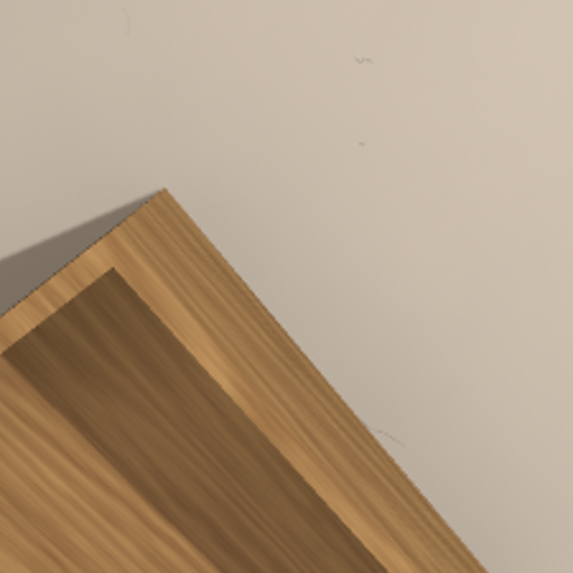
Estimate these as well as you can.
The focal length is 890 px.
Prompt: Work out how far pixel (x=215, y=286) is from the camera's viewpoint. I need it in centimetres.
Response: approximately 19.9 centimetres

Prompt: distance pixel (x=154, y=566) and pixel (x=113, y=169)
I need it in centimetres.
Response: approximately 10.3 centimetres

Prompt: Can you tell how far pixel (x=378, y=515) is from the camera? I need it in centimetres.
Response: approximately 18.7 centimetres

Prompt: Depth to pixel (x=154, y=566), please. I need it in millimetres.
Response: approximately 241 millimetres

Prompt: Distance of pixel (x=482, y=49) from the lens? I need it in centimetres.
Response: approximately 20.7 centimetres

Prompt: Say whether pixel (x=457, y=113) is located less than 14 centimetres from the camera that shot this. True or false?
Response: false

